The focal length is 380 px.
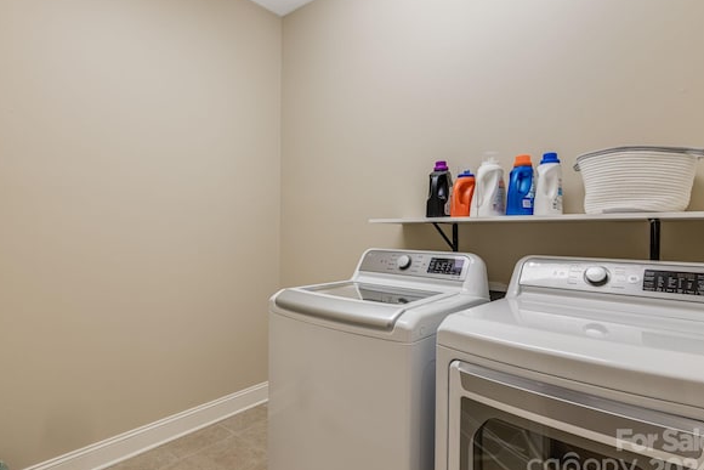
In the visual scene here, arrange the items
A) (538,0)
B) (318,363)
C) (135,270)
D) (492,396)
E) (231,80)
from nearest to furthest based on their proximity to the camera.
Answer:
(492,396), (318,363), (538,0), (135,270), (231,80)

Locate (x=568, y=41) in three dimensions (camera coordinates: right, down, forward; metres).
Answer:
(0.87, -0.77, 1.52)

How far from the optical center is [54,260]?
1.74 m

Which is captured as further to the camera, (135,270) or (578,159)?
(135,270)

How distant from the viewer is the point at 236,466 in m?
1.89

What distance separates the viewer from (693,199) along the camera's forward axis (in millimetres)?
1280

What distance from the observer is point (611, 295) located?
115 centimetres

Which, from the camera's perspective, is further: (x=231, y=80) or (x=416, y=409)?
(x=231, y=80)

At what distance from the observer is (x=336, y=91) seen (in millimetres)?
2369

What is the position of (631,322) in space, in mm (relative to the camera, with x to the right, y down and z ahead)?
(754, 236, 1012)

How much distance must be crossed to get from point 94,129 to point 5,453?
58.6 inches

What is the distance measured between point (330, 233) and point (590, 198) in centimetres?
149

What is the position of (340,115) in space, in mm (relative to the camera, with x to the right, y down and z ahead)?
(-72, -734, 2347)

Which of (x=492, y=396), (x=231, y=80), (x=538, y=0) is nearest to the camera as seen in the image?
(x=492, y=396)

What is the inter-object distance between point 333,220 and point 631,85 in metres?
1.59

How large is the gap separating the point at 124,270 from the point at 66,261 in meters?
0.26

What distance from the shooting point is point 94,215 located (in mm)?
1858

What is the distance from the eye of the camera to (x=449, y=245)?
1882 mm

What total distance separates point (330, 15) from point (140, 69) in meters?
1.18

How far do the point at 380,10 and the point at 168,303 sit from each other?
205cm

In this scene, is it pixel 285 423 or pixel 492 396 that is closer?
pixel 492 396

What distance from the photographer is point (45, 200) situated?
5.62 ft

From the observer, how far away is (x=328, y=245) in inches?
95.6
